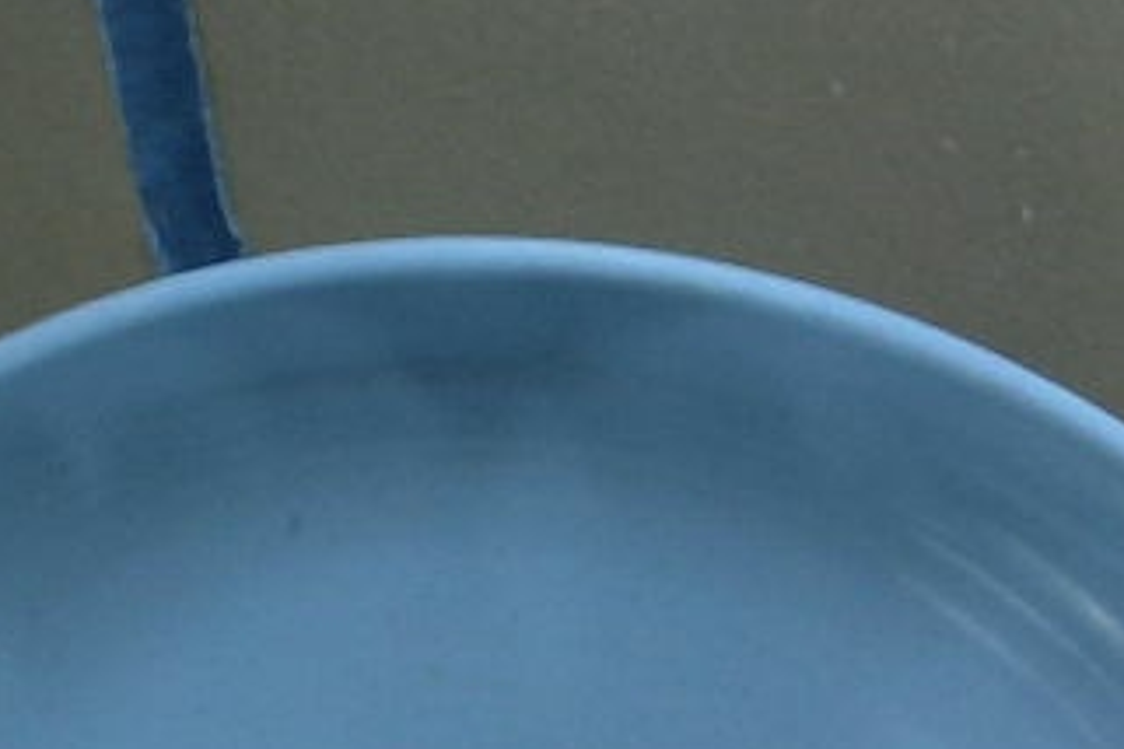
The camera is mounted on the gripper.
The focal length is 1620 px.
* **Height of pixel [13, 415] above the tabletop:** 22mm
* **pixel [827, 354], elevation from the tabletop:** 23mm
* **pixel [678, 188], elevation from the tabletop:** 0mm
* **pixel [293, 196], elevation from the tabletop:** 0mm
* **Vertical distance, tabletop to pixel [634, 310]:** 21mm
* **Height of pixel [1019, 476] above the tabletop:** 19mm
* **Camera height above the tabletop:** 162mm
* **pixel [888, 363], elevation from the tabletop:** 24mm
